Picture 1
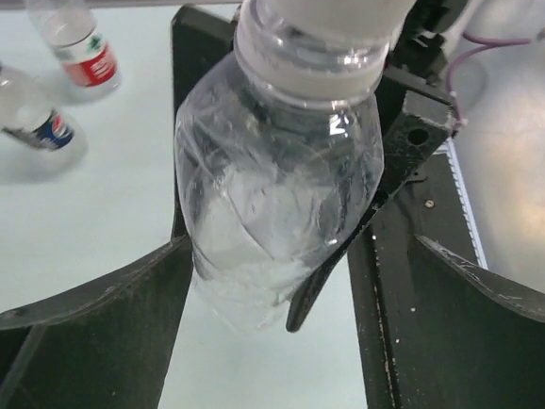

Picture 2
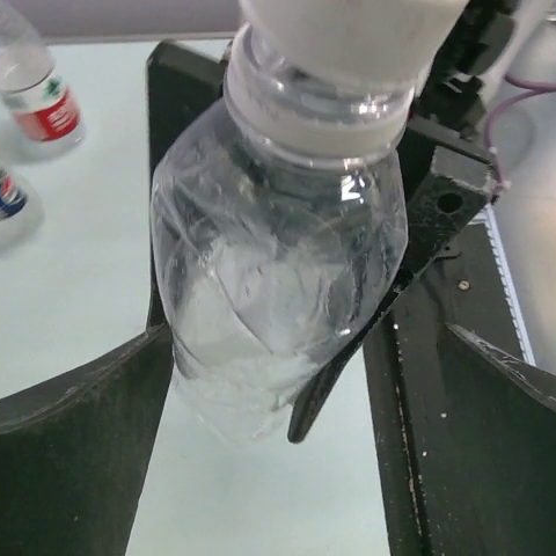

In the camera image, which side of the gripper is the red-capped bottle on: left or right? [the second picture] left
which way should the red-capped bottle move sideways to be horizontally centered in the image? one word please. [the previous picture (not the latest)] right
